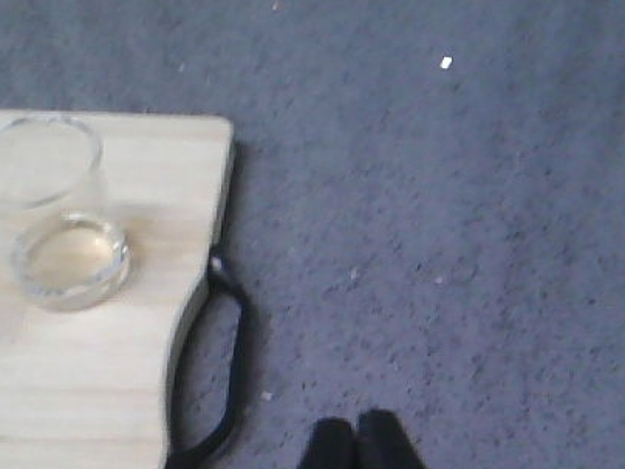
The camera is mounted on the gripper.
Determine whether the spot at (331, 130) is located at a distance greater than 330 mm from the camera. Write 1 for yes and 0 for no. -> 1
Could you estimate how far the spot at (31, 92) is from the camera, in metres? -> 0.44 m
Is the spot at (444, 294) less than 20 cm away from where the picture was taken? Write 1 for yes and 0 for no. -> 0
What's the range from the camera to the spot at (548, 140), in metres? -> 0.40 m
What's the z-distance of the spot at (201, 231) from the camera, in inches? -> 13 in
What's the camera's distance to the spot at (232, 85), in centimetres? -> 44 cm
